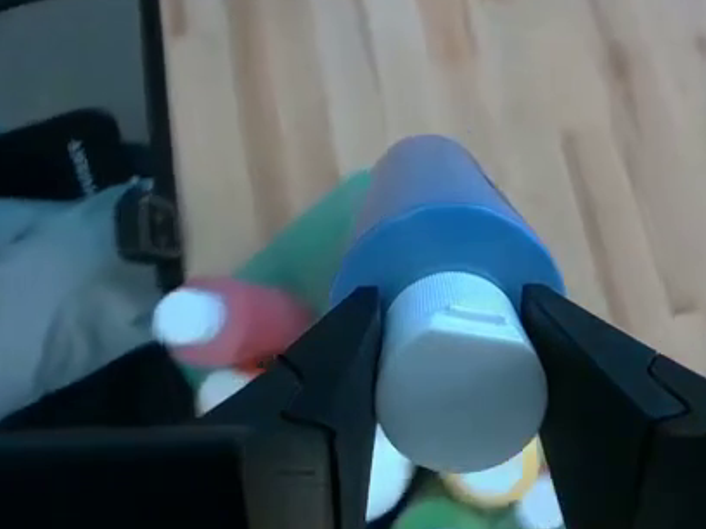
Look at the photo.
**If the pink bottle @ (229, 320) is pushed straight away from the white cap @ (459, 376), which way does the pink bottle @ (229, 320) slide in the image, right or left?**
left

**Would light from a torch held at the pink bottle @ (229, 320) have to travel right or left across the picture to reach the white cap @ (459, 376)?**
right

